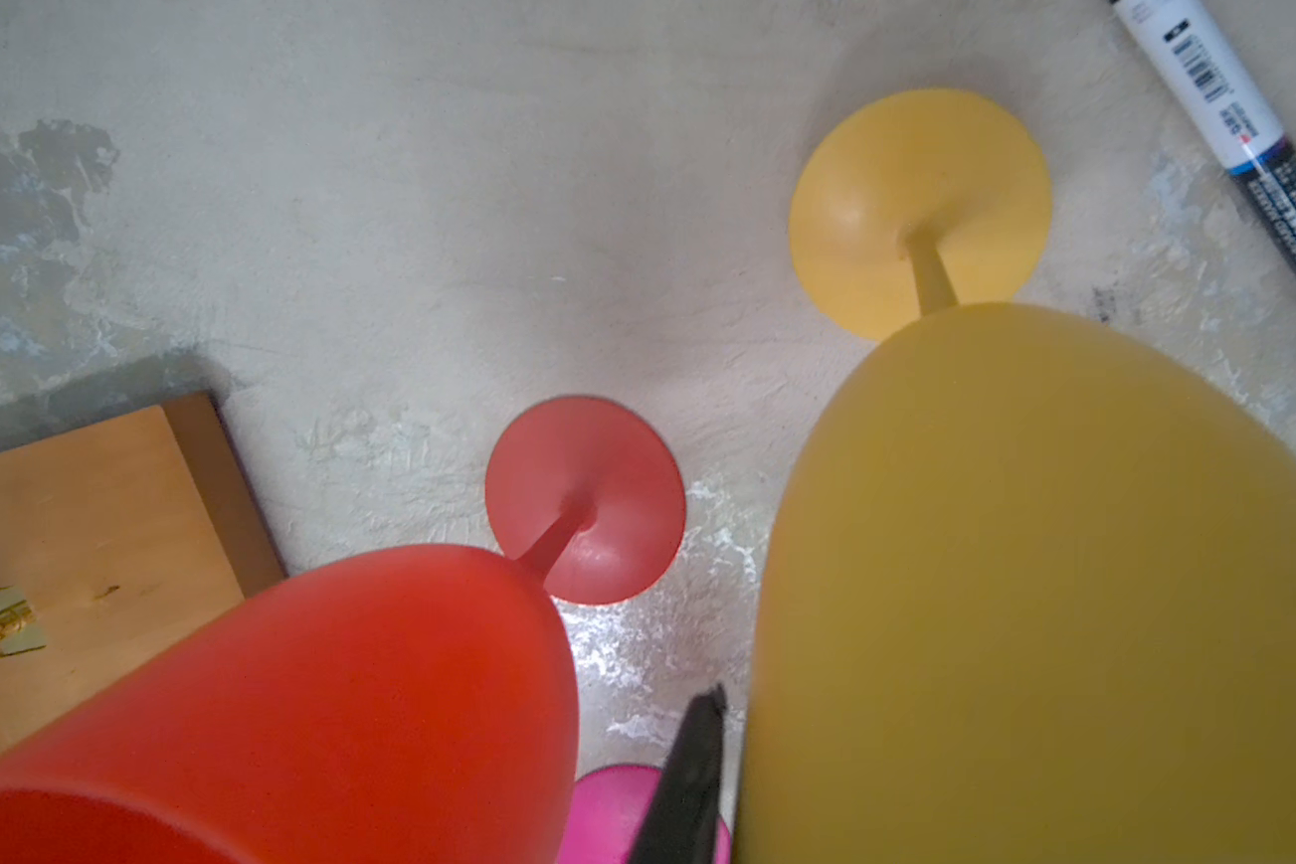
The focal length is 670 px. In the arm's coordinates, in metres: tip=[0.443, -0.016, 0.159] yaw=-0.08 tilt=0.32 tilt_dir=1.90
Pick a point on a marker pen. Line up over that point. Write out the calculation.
Marker pen: at (1249, 153)
Spot straight below the gripper: (792, 442)
Gap right in the picture ≈ 0.126 m
Gap up in the picture ≈ 0.086 m
Picture right, in the arm's axes = (cos(yaw), sin(yaw)) = (cos(-0.08), sin(-0.08)) = (0.997, -0.080)
Picture up, in the arm's axes = (-sin(yaw), cos(yaw)) = (0.080, 0.997)
Move = gap right × picture right + gap up × picture up = 0.126 × (0.997, -0.080) + 0.086 × (0.080, 0.997) = (0.133, 0.076) m
Target = tip + move = (0.443, -0.016) + (0.133, 0.076) = (0.576, 0.060) m
Distance to move = √(0.133² + 0.076²) = 0.153 m
Lined up before the move (within 0.02 m)? 0.153 ≥ 0.02, so no
